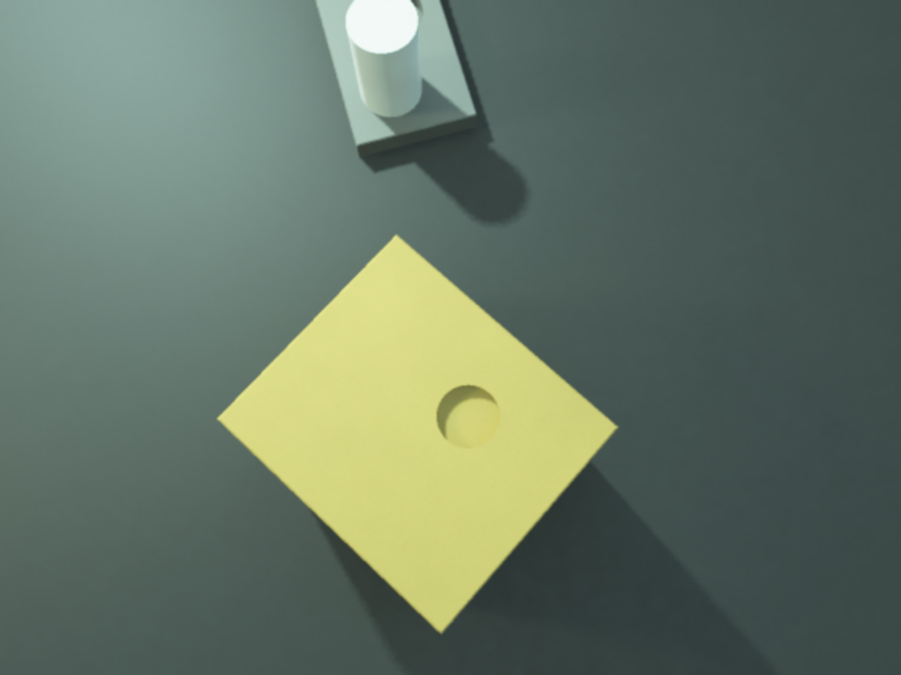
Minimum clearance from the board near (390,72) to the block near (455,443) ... 62 mm
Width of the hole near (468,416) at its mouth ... 18 mm
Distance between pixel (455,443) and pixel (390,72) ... 137 mm
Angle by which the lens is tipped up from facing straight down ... 13 deg
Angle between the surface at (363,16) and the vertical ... 90 deg
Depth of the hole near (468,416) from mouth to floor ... 3 mm
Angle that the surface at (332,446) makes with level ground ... 0 deg
